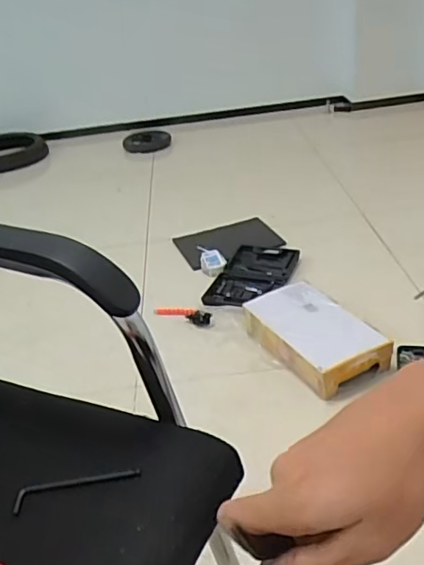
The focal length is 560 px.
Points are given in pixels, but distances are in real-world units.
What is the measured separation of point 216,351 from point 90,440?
806 millimetres

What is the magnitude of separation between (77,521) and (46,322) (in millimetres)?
1067

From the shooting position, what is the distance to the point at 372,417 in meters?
0.30

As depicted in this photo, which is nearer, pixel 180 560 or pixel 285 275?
pixel 180 560

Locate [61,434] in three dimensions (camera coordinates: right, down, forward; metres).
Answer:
(-0.164, 0.166, 0.609)

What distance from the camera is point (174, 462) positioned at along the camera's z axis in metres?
0.56

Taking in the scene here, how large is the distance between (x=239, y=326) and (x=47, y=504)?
999 millimetres

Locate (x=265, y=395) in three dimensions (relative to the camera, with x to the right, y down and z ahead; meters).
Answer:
(0.131, 0.277, 1.363)

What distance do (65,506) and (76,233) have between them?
221.4cm

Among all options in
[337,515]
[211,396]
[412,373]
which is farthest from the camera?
[211,396]

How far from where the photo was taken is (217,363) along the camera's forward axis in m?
1.36

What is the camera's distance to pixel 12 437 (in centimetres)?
61.5

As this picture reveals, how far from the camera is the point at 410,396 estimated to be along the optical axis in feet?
0.96

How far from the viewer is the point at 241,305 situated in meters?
1.53

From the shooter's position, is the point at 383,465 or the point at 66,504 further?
the point at 66,504

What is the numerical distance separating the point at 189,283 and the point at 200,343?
30.9cm

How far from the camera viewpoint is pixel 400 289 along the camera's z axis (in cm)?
219.0

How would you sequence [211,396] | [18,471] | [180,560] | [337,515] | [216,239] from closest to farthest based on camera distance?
[337,515], [180,560], [18,471], [211,396], [216,239]

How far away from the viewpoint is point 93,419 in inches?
24.75

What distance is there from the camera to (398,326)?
219.7 centimetres

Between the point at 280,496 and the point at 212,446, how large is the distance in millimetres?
298

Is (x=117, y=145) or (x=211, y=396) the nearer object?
(x=211, y=396)

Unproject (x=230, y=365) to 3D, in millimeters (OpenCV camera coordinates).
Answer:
(44, 204, 1368)
